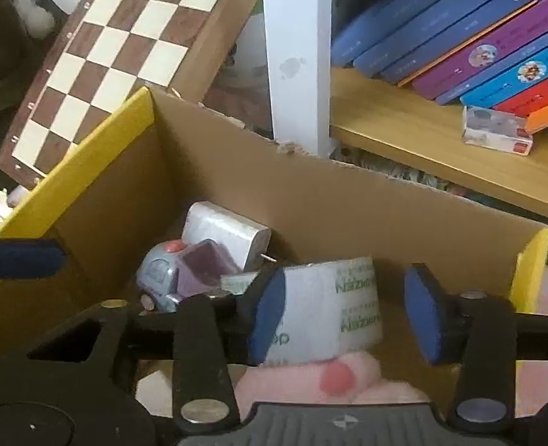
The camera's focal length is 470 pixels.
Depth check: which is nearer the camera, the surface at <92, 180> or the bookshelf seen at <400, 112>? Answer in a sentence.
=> Comparing how far the surface at <92, 180> and the bookshelf seen at <400, 112> are from the camera, the nearer is the surface at <92, 180>.
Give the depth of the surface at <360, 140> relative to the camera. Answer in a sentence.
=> From the viewpoint of this photo, the surface at <360, 140> is 0.346 m away.
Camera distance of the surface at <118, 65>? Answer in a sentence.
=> In this image, the depth of the surface at <118, 65> is roughly 0.322 m.
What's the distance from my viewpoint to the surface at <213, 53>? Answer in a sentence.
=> Relative to the camera, the surface at <213, 53> sits at a depth of 0.327 m.
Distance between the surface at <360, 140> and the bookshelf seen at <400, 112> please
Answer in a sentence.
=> A string stretched from the surface at <360, 140> to the bookshelf seen at <400, 112> would measure 0.043 m.
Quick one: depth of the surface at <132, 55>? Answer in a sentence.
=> Relative to the camera, the surface at <132, 55> sits at a depth of 0.320 m.
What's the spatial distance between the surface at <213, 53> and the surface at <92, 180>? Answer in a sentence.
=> The Euclidean distance from the surface at <213, 53> to the surface at <92, 180> measures 0.137 m.
